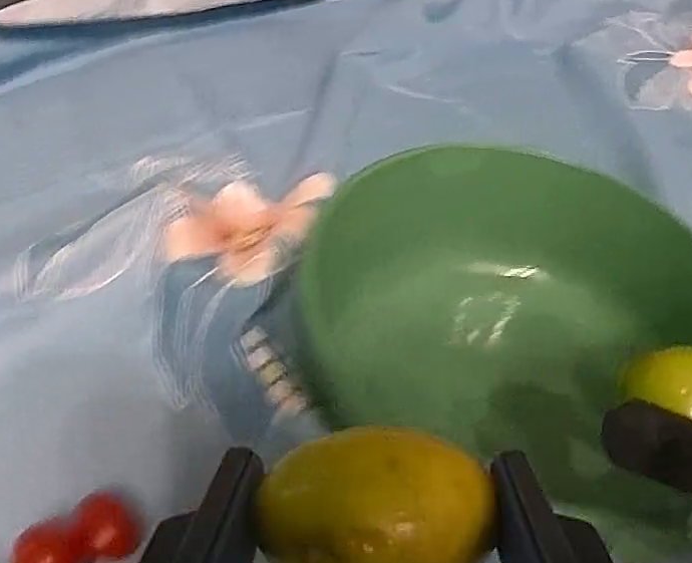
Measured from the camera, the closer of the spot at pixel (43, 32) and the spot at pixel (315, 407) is the spot at pixel (315, 407).
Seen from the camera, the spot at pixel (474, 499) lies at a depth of 10.3 cm.
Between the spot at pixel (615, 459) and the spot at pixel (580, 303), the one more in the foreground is the spot at pixel (615, 459).
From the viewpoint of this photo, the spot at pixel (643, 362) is 14.9 cm away.
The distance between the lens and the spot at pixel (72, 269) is 29.4 cm.
